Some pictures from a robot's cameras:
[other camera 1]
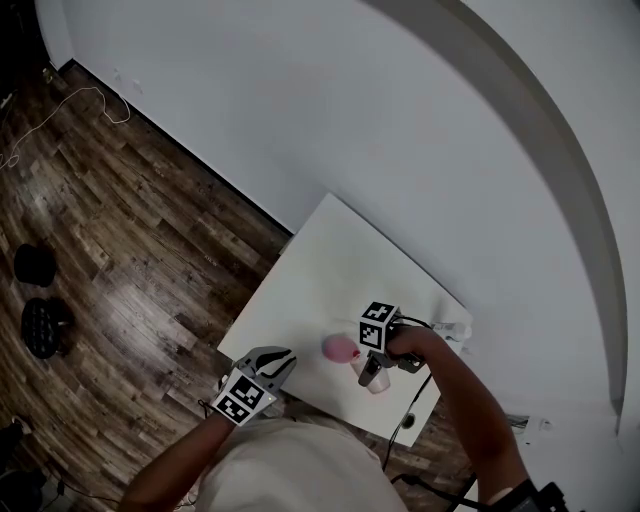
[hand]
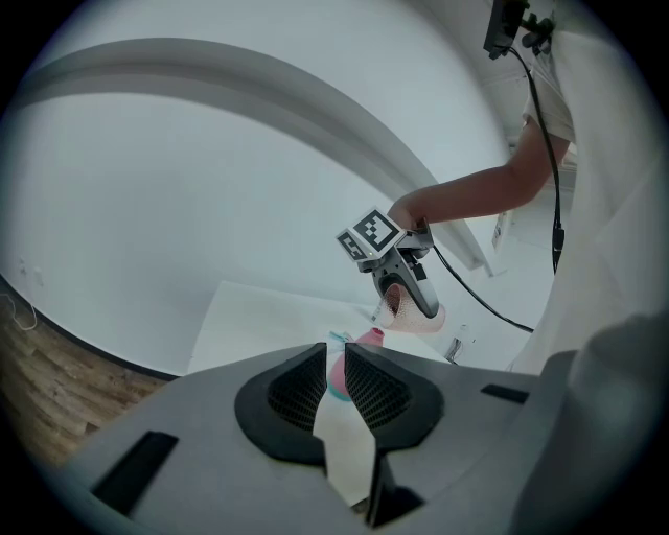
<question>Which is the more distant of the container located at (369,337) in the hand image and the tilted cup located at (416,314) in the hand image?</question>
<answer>the container</answer>
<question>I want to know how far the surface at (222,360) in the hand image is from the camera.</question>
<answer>~0.231 meters</answer>
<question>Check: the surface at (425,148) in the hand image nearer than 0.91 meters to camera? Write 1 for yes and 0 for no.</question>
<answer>1</answer>
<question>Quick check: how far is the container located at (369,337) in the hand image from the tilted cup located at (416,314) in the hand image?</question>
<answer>~0.096 meters</answer>
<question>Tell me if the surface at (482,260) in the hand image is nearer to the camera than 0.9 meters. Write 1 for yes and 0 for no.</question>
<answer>0</answer>
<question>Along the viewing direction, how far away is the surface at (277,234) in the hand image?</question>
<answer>~0.569 meters</answer>
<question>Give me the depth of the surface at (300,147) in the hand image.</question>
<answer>~0.499 meters</answer>
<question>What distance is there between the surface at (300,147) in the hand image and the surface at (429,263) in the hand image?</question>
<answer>~1.081 meters</answer>
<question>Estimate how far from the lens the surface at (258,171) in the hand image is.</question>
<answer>~0.470 meters</answer>
